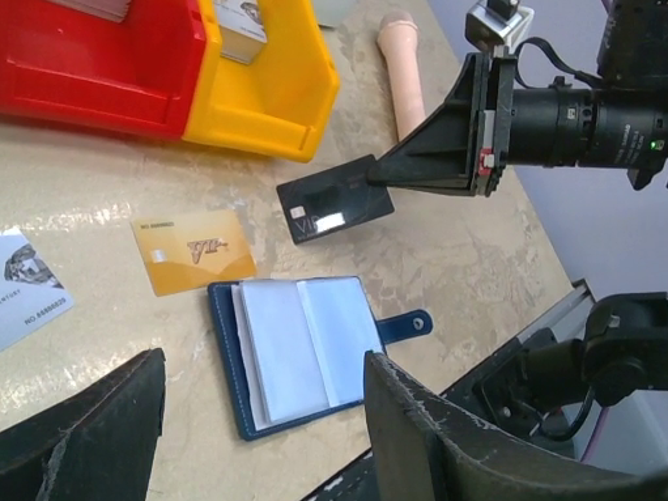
Should I advise someone starting from the black card at (324,203) to search to the right in the image for the yellow-gold VIP card at (191,251)?
no
If the image is cropped to the columns between its left edge and the yellow-gold VIP card at (191,251)'s center, is the black card at (324,203)'s center inside the crop?
no
